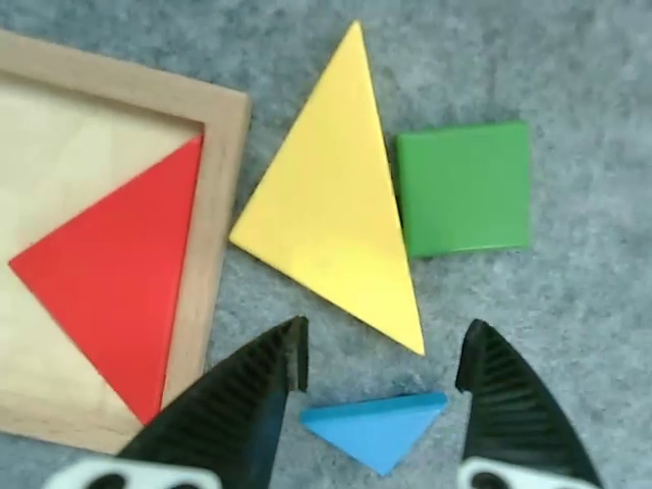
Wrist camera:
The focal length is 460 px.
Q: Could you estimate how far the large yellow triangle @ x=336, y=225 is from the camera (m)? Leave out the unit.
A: 0.130
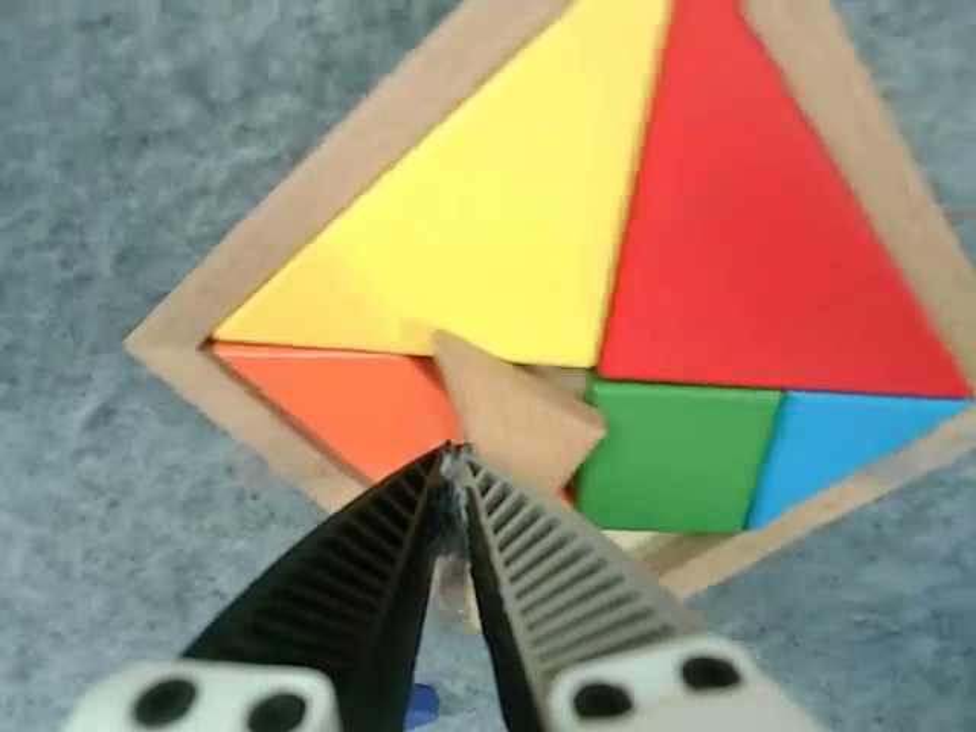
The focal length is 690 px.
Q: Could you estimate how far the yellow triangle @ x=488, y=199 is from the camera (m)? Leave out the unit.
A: 0.110
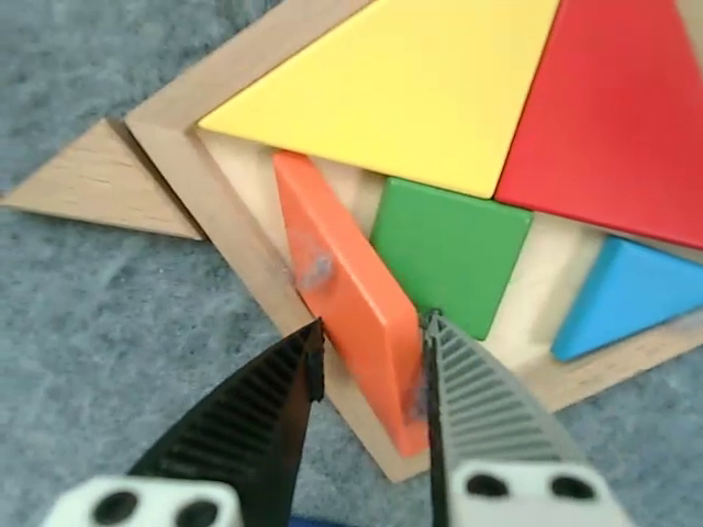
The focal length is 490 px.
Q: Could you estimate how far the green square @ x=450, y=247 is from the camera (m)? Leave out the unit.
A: 0.115
